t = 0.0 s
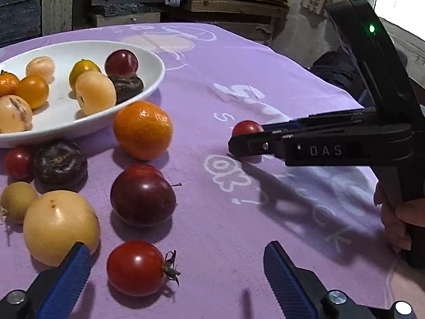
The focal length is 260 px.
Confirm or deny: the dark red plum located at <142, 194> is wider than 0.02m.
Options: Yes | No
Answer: Yes
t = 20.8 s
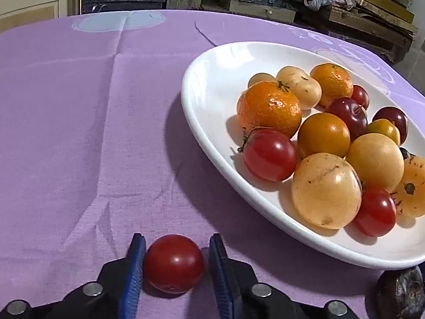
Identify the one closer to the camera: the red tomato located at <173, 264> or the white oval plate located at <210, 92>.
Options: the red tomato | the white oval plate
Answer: the red tomato
